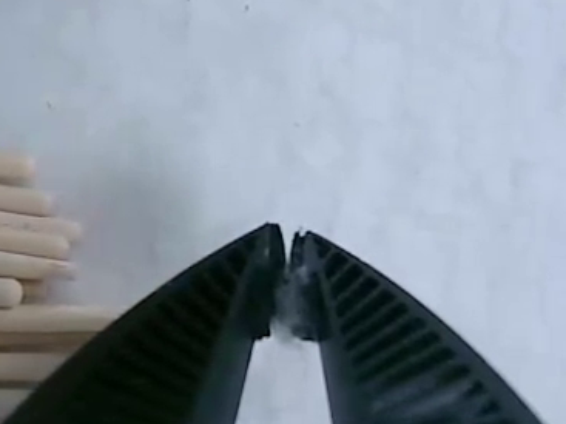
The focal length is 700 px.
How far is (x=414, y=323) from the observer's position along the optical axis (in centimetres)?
10.6

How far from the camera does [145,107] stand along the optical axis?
17.9 centimetres

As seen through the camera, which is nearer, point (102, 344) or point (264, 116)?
point (102, 344)

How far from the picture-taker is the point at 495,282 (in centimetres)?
19.5

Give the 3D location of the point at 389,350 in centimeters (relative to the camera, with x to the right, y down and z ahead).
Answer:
(1.5, 1.9, 10.0)

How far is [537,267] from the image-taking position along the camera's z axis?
0.655ft

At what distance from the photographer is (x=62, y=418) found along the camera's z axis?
89mm

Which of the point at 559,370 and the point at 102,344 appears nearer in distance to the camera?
the point at 102,344

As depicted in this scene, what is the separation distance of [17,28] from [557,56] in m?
0.161

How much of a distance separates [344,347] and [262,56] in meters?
0.109

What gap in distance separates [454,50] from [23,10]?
123 millimetres

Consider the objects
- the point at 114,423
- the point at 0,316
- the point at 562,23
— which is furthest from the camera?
the point at 562,23

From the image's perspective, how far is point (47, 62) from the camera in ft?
0.581

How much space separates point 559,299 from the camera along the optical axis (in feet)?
0.653

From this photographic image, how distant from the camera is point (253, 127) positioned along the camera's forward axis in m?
0.184

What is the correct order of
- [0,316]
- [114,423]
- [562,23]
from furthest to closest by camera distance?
[562,23]
[0,316]
[114,423]

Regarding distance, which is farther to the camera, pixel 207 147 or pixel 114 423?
pixel 207 147

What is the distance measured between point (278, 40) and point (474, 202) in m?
0.072

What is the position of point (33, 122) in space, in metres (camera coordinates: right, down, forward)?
(-0.061, -0.022, 0.172)

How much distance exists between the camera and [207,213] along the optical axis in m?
0.176

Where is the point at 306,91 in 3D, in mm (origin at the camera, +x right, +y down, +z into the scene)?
(6, -33, 191)

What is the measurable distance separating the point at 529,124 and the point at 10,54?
0.149 m

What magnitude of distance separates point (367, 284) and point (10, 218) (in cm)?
9.0
